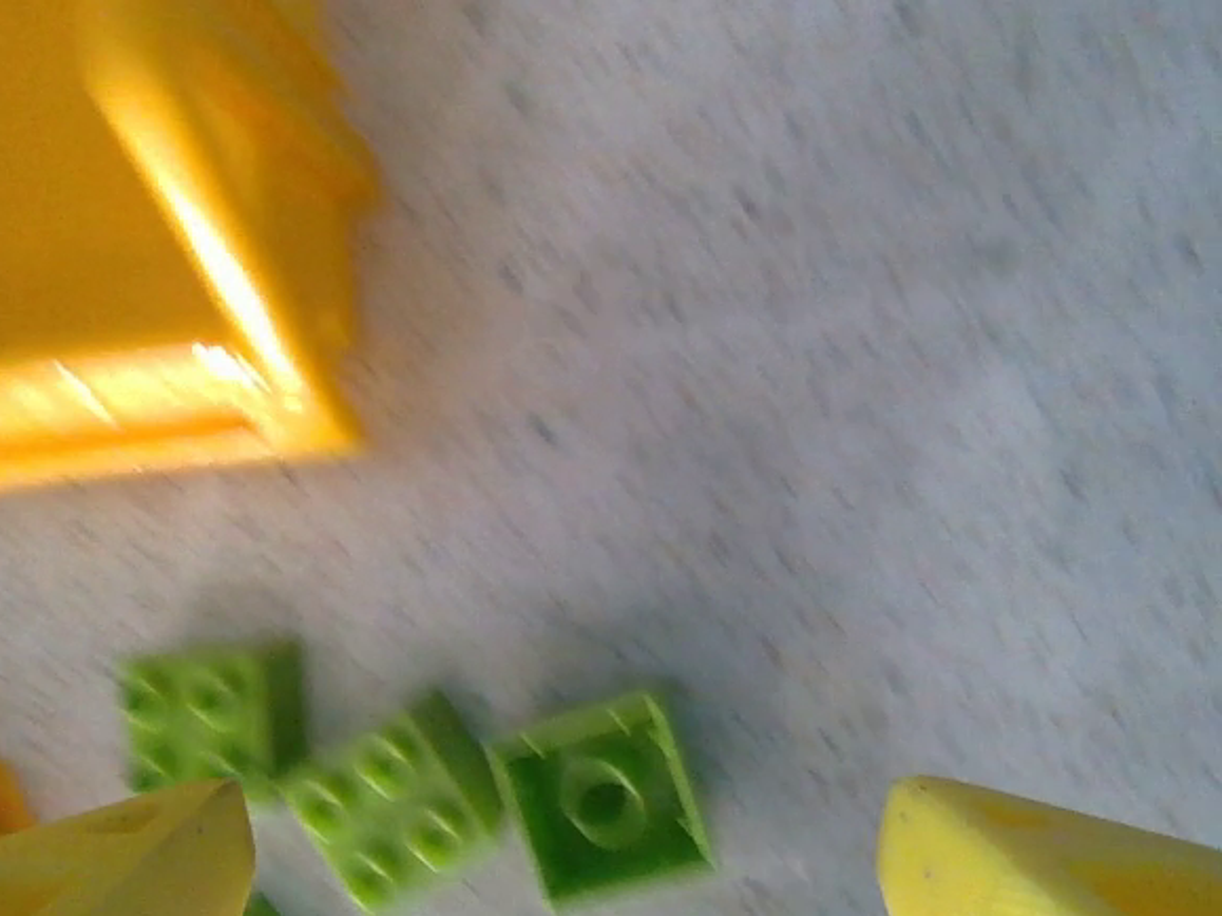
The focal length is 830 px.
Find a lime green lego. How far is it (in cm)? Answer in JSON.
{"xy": [596, 781], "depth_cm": 14.6}
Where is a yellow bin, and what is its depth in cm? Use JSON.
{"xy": [121, 188], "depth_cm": 17.9}
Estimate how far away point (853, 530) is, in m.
0.157
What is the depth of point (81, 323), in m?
0.182
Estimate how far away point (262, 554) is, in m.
0.180
